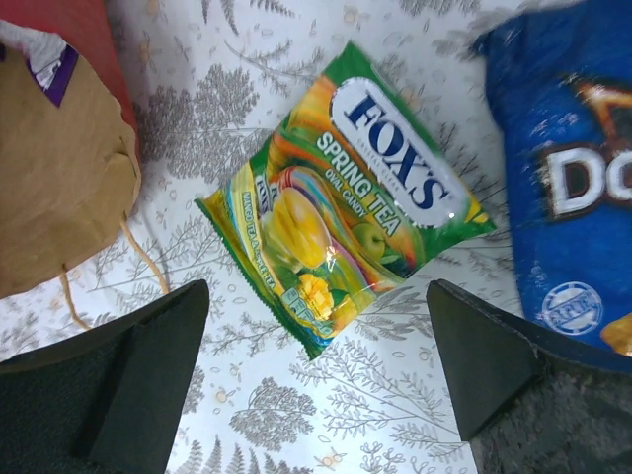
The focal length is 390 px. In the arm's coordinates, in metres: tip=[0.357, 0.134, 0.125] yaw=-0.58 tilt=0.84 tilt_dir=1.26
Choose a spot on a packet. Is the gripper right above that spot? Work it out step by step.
Packet: at (350, 197)
Going straight down, the gripper lands at: (361, 262)
Error right in the image ≈ -0.007 m
Error up in the image ≈ 0.038 m
Image right, in the arm's axes = (cos(yaw), sin(yaw)) = (cos(-0.58), sin(-0.58)) = (0.836, -0.548)
Image up, in the arm's axes = (-sin(yaw), cos(yaw)) = (0.548, 0.836)
Move = error right × image right + error up × image up = -0.007 × (0.836, -0.548) + 0.038 × (0.548, 0.836) = (0.015, 0.036) m
Goal = tip + move = (0.357, 0.134) + (0.015, 0.036) = (0.372, 0.170) m
Length of the move = √(0.015² + 0.036²) = 0.039 m
Lined up (within 0.02 m)? 0.039 ≥ 0.02, so no
